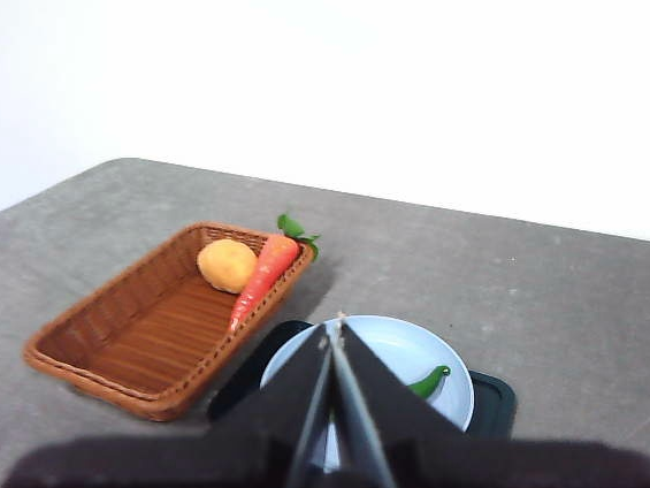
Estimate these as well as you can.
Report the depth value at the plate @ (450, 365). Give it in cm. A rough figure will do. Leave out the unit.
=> 50
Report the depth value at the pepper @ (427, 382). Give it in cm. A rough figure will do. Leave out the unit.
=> 49
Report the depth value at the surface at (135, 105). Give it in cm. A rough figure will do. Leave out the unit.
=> 100
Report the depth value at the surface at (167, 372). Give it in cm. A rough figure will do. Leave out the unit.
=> 53
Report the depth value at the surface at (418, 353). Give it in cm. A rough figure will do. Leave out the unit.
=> 53
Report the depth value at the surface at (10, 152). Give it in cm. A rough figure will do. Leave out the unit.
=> 119
